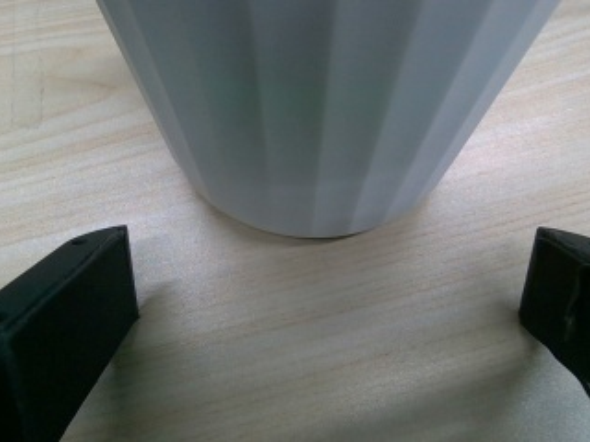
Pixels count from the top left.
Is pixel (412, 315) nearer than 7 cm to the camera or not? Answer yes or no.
no
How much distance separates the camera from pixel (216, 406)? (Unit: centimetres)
8.9
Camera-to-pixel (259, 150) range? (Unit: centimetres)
6.3
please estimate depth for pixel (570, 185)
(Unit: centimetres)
11.4
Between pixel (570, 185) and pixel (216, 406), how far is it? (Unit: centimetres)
11.2
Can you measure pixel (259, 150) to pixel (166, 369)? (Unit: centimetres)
5.9
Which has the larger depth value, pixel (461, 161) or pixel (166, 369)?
pixel (461, 161)
